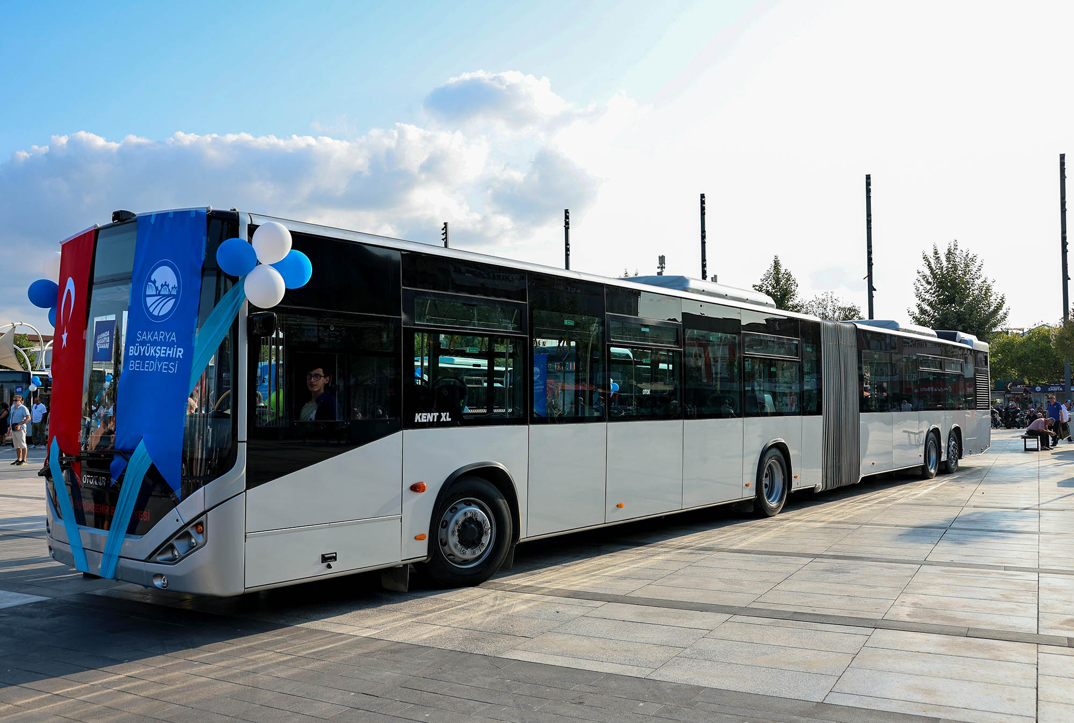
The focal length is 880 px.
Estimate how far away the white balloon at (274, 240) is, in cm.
632.4
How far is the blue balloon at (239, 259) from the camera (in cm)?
633.6
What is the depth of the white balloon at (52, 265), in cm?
782.4
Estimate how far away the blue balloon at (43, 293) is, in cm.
778.5
